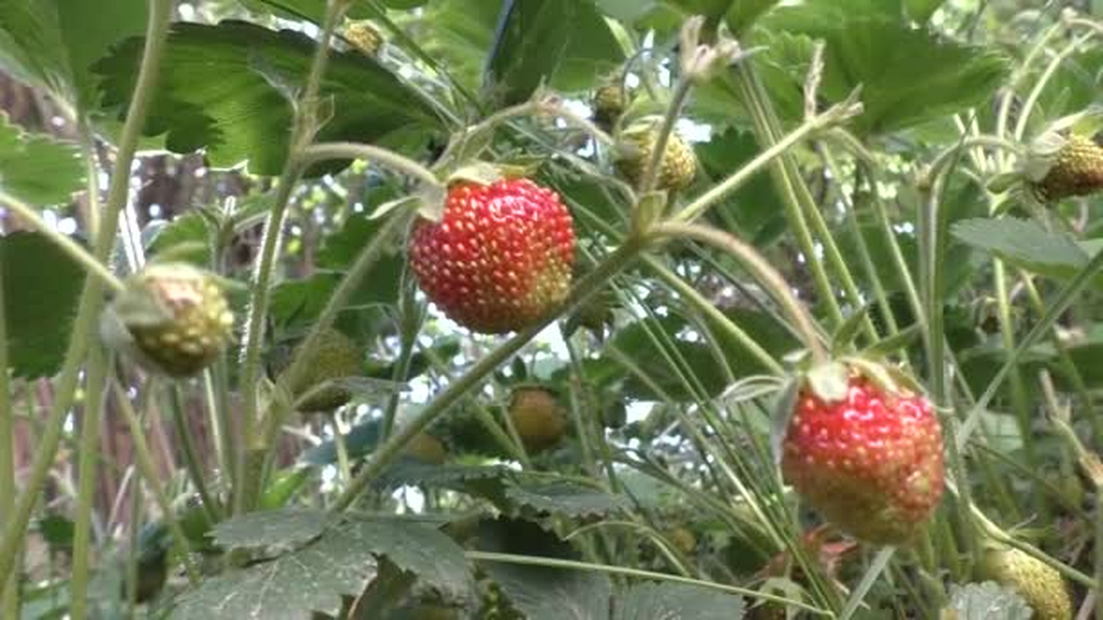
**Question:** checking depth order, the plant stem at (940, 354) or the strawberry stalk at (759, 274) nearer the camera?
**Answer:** The strawberry stalk

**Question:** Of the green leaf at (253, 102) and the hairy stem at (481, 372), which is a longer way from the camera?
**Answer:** The green leaf

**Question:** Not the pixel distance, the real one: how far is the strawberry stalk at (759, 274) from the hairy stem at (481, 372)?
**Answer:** 3.2 cm

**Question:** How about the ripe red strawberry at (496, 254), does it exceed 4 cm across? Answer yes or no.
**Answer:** No

